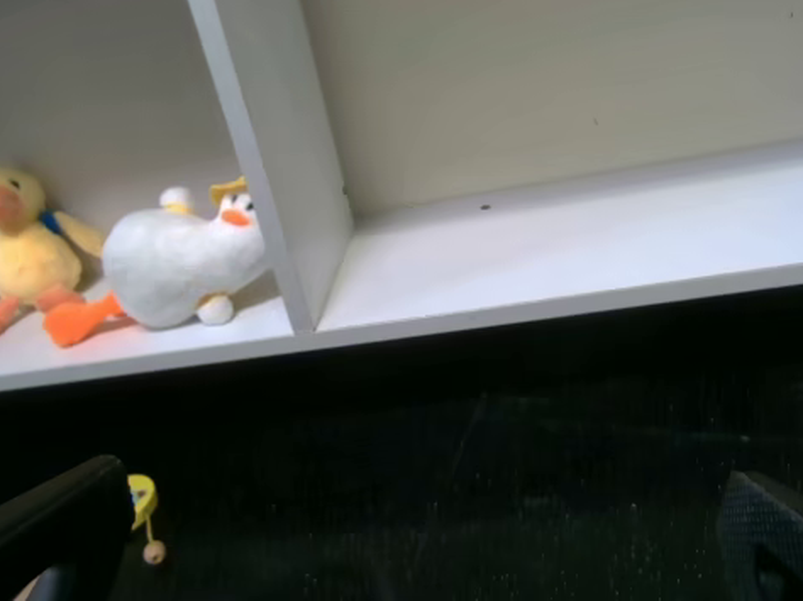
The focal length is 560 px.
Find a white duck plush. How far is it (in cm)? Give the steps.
Position in the image: (185, 259)
Opposite edges: (143, 211), (160, 327)
Apparent size = √((160 − 143)² + (327 − 211)²) = 117 px
Actual size ≈ 7.5 cm
Distance = focal length × actual size / apparent size = 560 × 7.5 / 117 = 35.9 cm
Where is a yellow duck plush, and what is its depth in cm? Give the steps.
Position in the image: (34, 264)
Opposite edges: (10, 322), (41, 186)
Apparent size = √((41 − 10)² + (322 − 186)²) = 139 px
Actual size ≈ 11.1 cm
Distance = focal length × actual size / apparent size = 560 × 11.1 / 139 = 44.7 cm
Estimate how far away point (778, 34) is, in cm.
42.4
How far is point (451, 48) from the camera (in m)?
0.433
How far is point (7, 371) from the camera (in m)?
0.361
